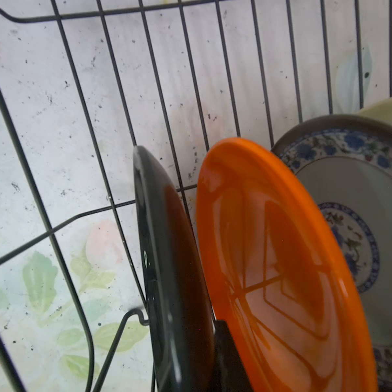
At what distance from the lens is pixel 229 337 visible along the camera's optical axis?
7.3 cm

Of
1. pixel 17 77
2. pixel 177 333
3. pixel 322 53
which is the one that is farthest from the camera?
pixel 322 53

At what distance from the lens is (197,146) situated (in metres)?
0.191

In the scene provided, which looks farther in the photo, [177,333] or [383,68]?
[383,68]

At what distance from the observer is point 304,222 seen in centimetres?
7.5

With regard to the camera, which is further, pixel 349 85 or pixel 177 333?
pixel 349 85

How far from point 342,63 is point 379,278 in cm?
17.6

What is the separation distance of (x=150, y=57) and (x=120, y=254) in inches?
6.07

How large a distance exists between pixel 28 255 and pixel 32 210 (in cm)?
3.7

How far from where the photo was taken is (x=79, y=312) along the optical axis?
0.660 ft

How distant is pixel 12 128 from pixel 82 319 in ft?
0.526

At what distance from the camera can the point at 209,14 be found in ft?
0.580

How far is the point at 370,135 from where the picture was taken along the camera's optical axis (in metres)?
0.103

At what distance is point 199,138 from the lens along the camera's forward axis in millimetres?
190

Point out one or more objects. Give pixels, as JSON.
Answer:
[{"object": "orange plate", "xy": [271, 254]}, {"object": "black plate", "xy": [165, 254]}]

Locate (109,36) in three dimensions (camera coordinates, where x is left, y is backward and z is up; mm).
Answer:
(64, -173, 111)

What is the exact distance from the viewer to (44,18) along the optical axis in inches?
6.60

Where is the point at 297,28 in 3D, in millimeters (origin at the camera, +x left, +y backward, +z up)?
(-85, -186, 129)
